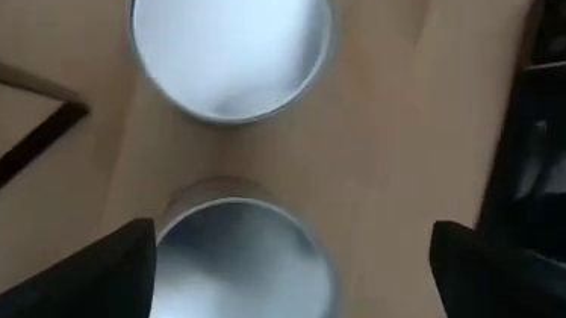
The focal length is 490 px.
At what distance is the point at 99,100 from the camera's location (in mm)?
241

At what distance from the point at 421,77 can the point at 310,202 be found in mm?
89

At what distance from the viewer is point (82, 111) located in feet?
0.783

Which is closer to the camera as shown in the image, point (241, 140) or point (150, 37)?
point (150, 37)

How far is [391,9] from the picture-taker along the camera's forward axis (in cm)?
26.3

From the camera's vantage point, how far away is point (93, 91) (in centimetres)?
24.0

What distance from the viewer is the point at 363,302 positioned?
267 millimetres

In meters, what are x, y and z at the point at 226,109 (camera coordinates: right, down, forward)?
(-0.018, -0.016, 0.155)

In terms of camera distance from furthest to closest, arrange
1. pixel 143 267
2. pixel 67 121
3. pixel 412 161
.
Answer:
pixel 412 161
pixel 67 121
pixel 143 267

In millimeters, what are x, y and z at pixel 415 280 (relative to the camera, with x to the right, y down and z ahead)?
(72, 67, 271)

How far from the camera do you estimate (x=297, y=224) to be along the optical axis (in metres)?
0.161

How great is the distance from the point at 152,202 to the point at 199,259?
3.88 inches

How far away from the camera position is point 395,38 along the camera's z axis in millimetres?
264

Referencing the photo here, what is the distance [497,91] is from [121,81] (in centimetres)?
20.1

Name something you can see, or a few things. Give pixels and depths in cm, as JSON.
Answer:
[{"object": "can", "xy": [241, 285], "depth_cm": 16.0}]

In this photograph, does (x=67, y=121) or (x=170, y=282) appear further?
(x=67, y=121)

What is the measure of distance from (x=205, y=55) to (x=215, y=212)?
50 millimetres

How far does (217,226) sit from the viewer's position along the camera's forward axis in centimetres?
15.7
